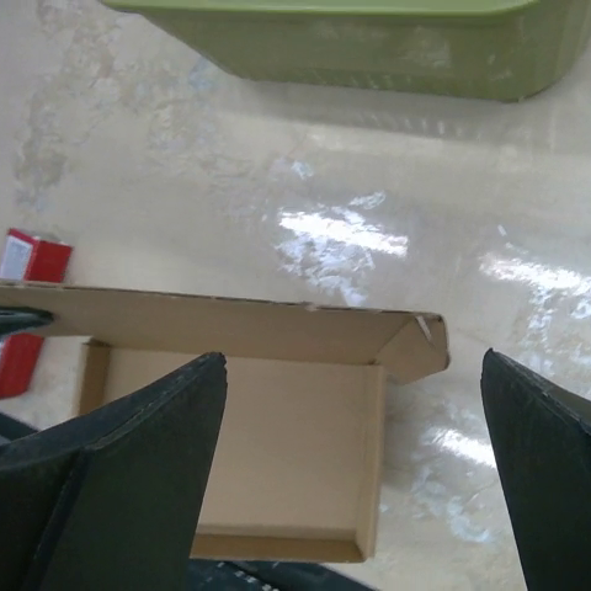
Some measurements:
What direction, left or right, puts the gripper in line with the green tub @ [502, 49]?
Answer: right
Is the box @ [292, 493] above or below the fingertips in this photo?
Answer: below
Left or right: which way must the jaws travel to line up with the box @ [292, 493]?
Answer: left
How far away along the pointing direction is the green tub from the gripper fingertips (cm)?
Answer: 22.2
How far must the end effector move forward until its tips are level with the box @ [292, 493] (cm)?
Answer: 3.5
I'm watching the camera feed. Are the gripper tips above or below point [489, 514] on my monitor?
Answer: above
